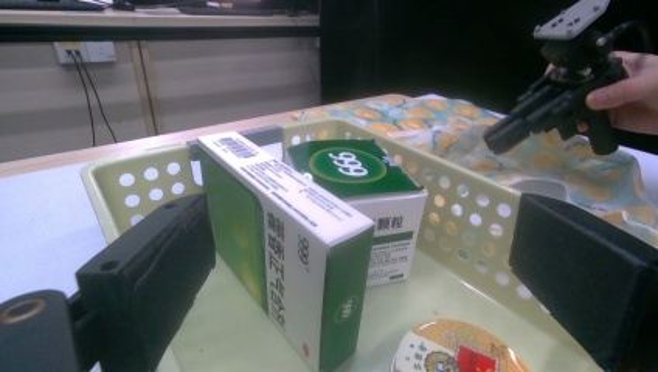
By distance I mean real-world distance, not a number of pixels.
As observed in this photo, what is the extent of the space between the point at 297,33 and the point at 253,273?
125.6cm

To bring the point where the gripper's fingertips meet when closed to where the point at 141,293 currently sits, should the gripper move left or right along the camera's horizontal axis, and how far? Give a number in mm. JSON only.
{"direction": "left", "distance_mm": 45}

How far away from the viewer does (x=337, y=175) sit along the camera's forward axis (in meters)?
0.220

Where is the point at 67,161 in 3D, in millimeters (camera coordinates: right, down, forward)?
(-323, -30, 413)

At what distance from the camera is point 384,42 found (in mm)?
1378

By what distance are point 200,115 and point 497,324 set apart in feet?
5.320

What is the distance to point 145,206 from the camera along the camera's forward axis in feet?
0.795

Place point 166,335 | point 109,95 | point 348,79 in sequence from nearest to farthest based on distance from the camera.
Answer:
point 166,335 < point 109,95 < point 348,79

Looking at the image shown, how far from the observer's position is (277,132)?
0.286 m

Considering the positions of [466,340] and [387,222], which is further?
[387,222]

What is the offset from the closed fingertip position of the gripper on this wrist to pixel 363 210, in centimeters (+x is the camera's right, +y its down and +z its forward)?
(1.1, 0.7, 9.1)

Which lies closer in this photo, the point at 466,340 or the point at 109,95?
the point at 466,340

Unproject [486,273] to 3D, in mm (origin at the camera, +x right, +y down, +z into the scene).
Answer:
(111, 62, 238)

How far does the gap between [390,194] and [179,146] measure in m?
0.154

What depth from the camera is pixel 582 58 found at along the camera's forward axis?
0.319m

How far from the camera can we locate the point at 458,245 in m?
0.250

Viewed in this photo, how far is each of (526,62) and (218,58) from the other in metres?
1.254

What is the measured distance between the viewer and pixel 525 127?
350 mm

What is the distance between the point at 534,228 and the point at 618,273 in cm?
2.2

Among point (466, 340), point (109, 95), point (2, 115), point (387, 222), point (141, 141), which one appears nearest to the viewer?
point (466, 340)

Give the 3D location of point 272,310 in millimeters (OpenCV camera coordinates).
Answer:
(-35, 76, 206)

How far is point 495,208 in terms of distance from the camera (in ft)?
0.727

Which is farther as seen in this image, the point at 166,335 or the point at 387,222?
the point at 387,222

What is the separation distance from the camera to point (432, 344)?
0.178 meters

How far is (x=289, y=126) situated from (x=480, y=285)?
19.7 centimetres

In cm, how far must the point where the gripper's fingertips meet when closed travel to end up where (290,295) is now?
8.7

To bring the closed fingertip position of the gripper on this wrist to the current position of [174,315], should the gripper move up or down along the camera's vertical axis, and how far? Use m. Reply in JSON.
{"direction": "down", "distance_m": 0.022}
